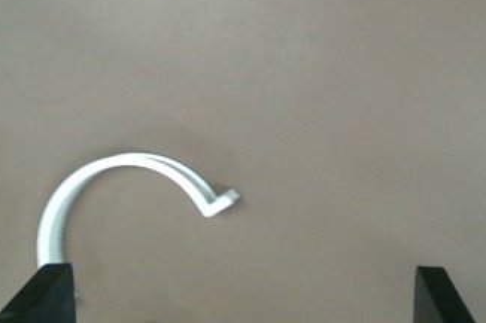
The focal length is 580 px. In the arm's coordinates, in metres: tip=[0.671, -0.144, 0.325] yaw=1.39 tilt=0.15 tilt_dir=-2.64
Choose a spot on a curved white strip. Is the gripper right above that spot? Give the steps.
Curved white strip: at (210, 203)
Going straight down, the gripper lands at: (305, 161)
Error right in the image: about -0.077 m
Error up in the image: about -0.032 m
Image right, in the arm's axes = (cos(yaw), sin(yaw)) = (cos(1.39), sin(1.39)) = (0.180, 0.984)
Image up, in the arm's axes = (-sin(yaw), cos(yaw)) = (-0.984, 0.180)
Move = error right * image right + error up * image up = -0.077 * (0.180, 0.984) + (-0.032) * (-0.984, 0.180) = (0.018, -0.082) m
Target = tip + move = (0.671, -0.144) + (0.018, -0.082) = (0.689, -0.226) m
Distance to move = sqrt(0.018^2 + (-0.082)^2) = 0.084 m
Lined up (within 0.02 m)? 0.084 >= 0.02, so no
